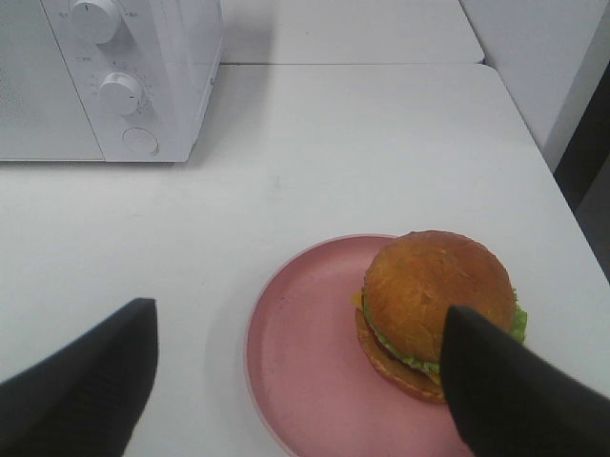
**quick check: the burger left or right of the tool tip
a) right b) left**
a) right

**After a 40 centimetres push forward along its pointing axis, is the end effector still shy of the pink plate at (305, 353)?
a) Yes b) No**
b) No

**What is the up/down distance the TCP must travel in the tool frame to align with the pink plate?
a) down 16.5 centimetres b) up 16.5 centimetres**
a) down 16.5 centimetres

